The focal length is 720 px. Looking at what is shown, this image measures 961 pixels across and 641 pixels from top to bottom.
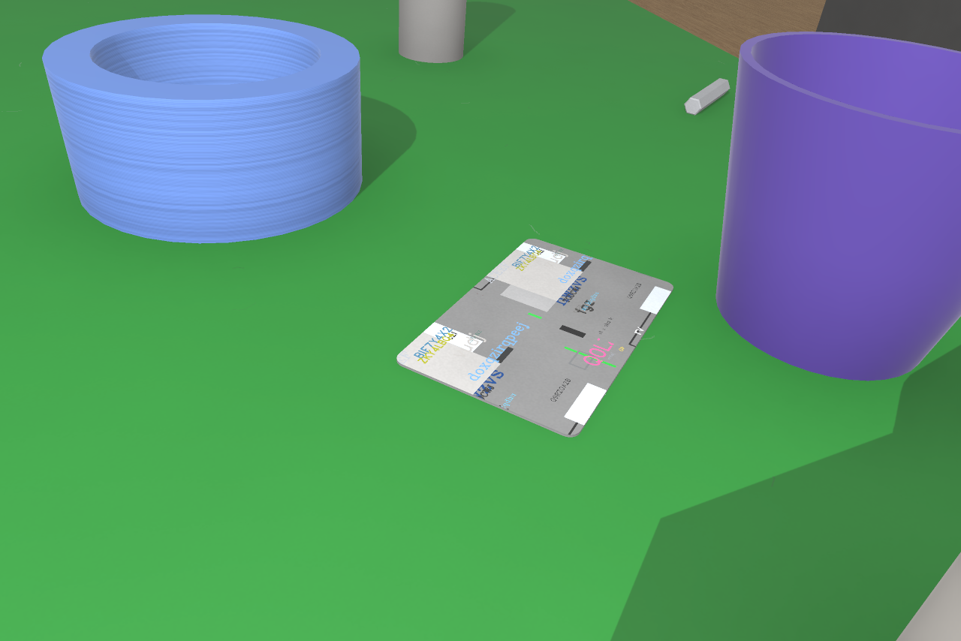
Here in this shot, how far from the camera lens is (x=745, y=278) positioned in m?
0.208

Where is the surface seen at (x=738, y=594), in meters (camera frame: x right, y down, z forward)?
(0.052, 0.055, 0.144)

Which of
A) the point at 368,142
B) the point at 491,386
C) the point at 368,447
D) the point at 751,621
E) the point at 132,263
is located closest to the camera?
the point at 751,621

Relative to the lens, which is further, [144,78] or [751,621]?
[144,78]

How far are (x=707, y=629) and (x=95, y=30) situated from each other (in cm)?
27.5

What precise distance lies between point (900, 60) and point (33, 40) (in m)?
0.428

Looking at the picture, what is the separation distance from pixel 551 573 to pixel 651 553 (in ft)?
0.073

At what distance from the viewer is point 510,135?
34.1 cm

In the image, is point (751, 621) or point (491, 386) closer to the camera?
point (751, 621)

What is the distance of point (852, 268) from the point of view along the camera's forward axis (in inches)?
7.11

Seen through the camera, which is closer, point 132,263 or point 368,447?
point 368,447

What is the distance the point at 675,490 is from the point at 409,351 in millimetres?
78

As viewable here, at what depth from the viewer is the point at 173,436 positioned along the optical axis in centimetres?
16.7

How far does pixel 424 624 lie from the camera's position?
0.133 m

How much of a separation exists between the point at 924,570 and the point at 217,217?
8.47 inches

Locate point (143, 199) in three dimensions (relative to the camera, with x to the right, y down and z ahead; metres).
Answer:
(-0.107, -0.039, 0.230)

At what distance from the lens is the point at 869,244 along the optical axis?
6.88 inches

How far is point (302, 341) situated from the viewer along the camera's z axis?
0.656ft

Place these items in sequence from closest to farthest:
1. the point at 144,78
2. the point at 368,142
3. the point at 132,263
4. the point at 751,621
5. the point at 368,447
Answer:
the point at 751,621
the point at 368,447
the point at 132,263
the point at 144,78
the point at 368,142

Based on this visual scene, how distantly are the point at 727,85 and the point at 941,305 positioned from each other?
265 millimetres

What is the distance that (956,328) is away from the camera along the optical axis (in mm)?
232

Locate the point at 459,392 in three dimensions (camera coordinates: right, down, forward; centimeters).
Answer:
(-0.6, 1.9, 18.7)

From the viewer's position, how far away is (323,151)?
245mm
